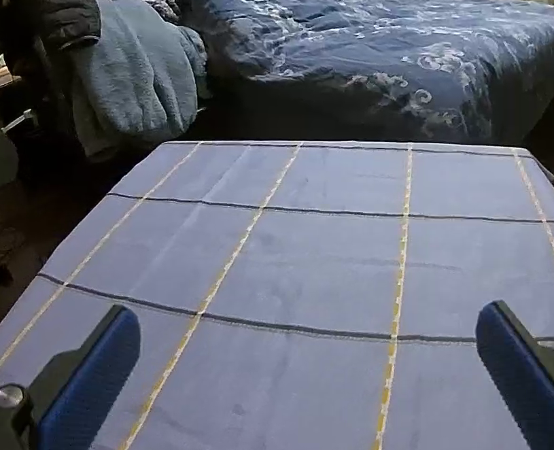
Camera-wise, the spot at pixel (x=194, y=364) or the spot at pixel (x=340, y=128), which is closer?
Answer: spot at pixel (x=194, y=364)
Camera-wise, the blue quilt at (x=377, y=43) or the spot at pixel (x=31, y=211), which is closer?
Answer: blue quilt at (x=377, y=43)
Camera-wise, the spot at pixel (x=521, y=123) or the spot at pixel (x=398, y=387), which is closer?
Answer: spot at pixel (x=398, y=387)
